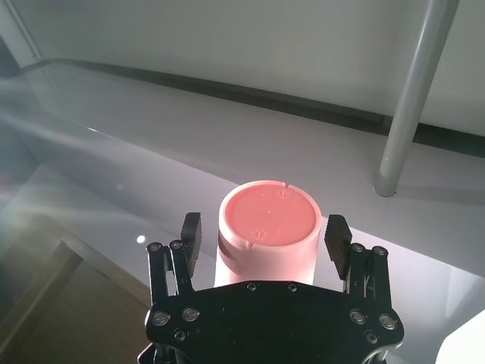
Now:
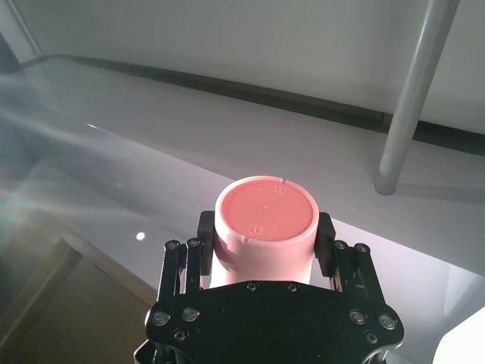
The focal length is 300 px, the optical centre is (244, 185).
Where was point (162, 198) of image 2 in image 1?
[162, 201]
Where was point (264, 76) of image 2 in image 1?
[264, 78]
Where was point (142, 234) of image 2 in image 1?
[142, 237]
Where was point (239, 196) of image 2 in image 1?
[242, 205]
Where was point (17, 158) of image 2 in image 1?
[17, 162]
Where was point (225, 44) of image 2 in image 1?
[224, 47]
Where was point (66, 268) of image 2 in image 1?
[66, 271]
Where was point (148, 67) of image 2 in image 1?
[148, 71]
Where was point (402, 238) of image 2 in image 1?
[402, 240]
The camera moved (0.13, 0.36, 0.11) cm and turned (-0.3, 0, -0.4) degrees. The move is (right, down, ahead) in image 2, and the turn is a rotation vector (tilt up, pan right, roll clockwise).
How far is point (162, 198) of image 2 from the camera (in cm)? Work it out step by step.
In image 1: (162, 201)
Lens distortion: small
With the camera's turn undone = (162, 201) rotated by (0.3, 0, 0.4) degrees = (162, 199)
Shift in y = 199 − 198 = 1 px, too small to triangulate
Depth ≈ 118.2 cm
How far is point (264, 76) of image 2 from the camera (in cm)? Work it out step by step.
In image 1: (264, 78)
Lens distortion: small
With the camera's turn undone = (264, 78) rotated by (0.3, 0, 0.4) degrees = (265, 76)
Shift in x = 265 − 264 = 1 px, too small to triangulate
Depth ≈ 101.4 cm
